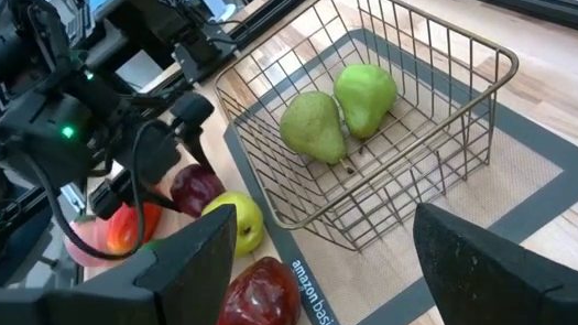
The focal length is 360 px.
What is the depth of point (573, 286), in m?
0.061
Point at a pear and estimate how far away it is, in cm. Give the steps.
Pixel: (363, 86)
Edges: (346, 122), (379, 67)
Span in the image = √((379 - 346)² + (122 - 67)²) = 64 px
Real span ≈ 7.6 cm
Distance = focal length × real span / span in the image = 360 × 7.6 / 64 = 42.8 cm
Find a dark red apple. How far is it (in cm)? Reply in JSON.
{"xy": [261, 303], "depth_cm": 30.8}
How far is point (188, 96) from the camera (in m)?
0.446
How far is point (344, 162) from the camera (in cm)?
43.9
